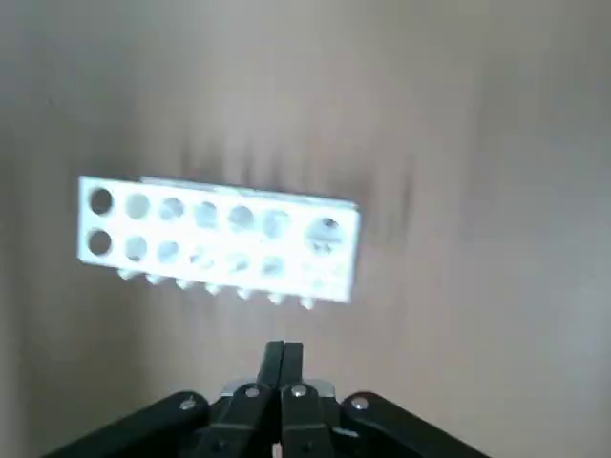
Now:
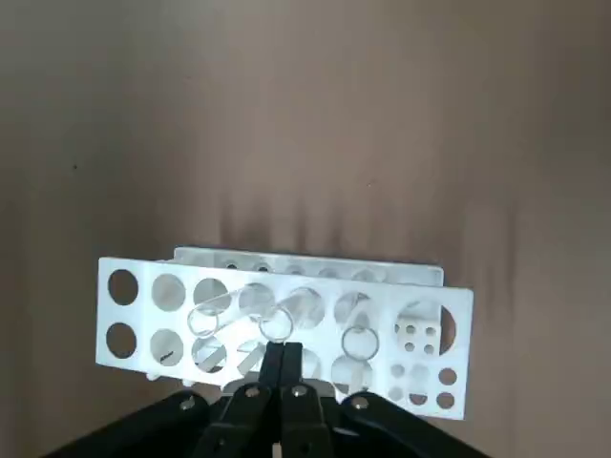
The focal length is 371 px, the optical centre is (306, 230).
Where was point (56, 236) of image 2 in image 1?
[31, 162]
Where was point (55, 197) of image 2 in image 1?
[29, 127]
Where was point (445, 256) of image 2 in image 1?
[358, 194]
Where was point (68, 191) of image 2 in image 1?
[41, 122]
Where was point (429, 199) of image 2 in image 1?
[349, 149]
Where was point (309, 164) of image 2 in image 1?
[256, 114]
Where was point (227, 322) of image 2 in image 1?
[184, 232]
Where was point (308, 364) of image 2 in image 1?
[242, 261]
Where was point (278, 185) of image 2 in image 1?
[229, 130]
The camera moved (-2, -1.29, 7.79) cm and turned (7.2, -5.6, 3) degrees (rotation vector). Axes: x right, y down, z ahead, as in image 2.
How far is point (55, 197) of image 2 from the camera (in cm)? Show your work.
In image 1: (29, 127)
Lens distortion: small
Without the rotation = (29, 127) rotated by (-7.2, 5.6, -3) degrees = (84, 193)
Parallax in x = 84 - 55 = 29 px
Pixels from centre = 84 - 306 = -222 px
Depth = (focal length * move right - pixels from centre * move ahead) / parallax = (371 * (-2) - (-222) * 7.79) / 29 = (-742 - (-1729.38)) / 29 = 987.38 / 29 = 34.0 cm
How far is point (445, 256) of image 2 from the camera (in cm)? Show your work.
In image 1: (358, 194)
Lens distortion: small
Without the rotation = (358, 194) rotated by (-7.2, 5.6, -3) degrees = (395, 237)
Parallax in x = 395 - 445 = -50 px
Pixels from centre = 395 - 306 = 89 px
Depth = (focal length * move right - pixels from centre * move ahead) / parallax = (371 * (-2) - 89 * 7.79) / (-50) = (-742 - 693.31) / (-50) = -1435.31 / (-50) = 28.7 cm
